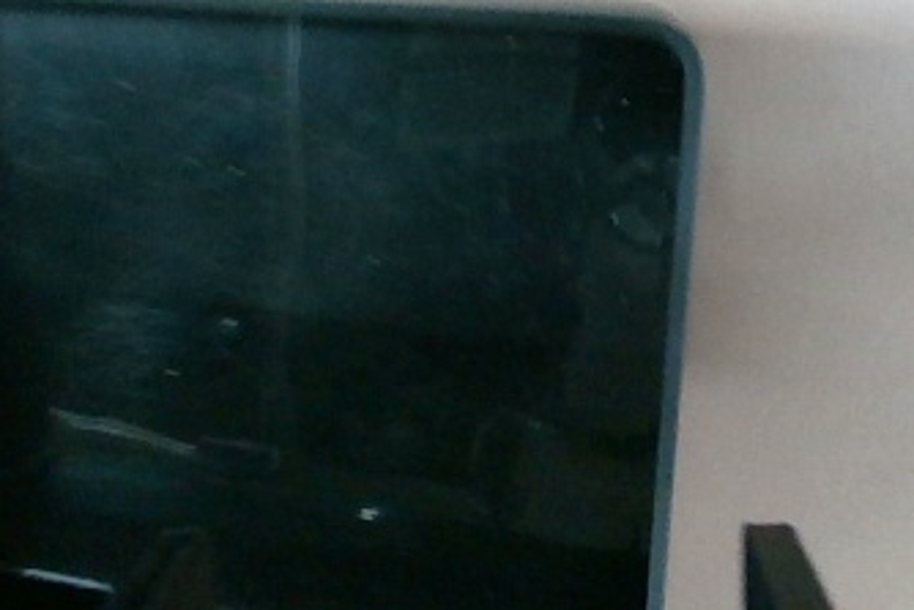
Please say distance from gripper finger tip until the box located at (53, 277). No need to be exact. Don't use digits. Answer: twenty-eight centimetres
